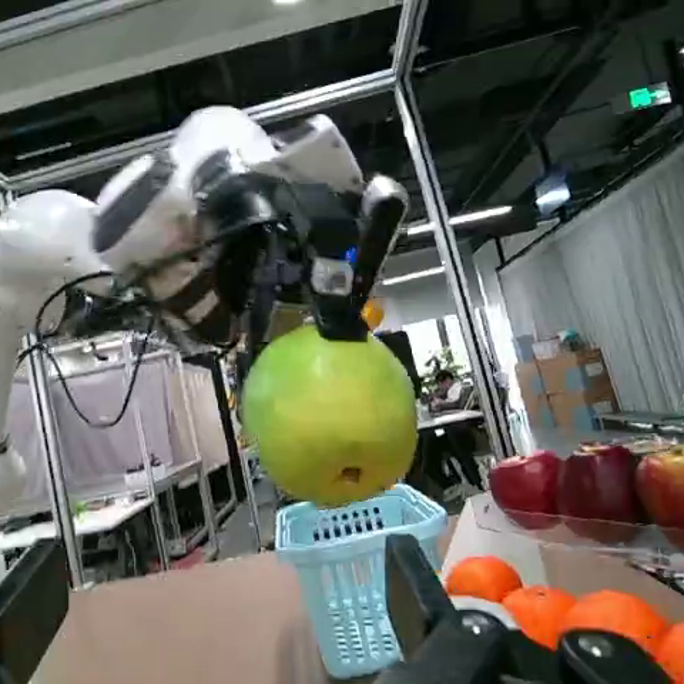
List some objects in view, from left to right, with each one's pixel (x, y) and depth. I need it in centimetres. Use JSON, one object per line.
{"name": "light blue plastic basket", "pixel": [337, 553], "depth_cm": 67.2}
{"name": "orange fruit", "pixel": [489, 577], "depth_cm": 51.5}
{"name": "red apple", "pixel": [523, 488], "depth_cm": 53.2}
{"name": "orange fruit", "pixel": [539, 612], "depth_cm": 44.7}
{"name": "red apple", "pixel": [597, 496], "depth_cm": 46.0}

